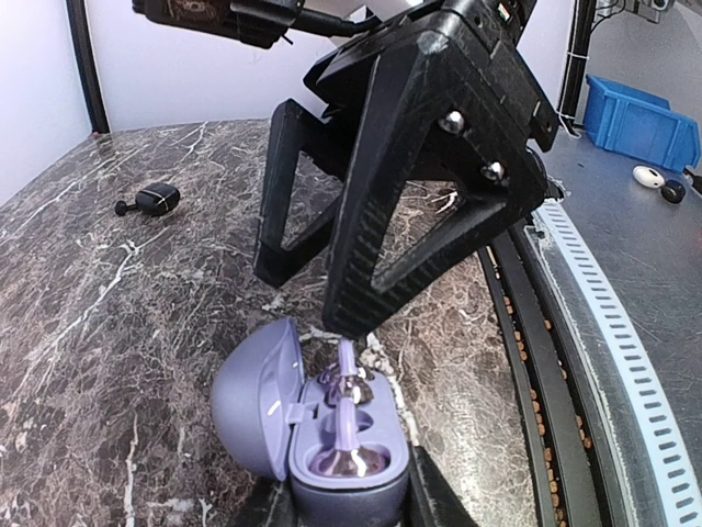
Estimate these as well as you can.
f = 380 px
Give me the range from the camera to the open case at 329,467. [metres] About 0.07 metres.
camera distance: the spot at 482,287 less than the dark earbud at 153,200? Yes.
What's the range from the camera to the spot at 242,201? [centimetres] About 40 centimetres.
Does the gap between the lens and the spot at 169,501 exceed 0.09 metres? Yes.
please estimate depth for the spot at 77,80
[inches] About 24 inches.
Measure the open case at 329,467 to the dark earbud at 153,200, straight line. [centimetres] About 39 centimetres.
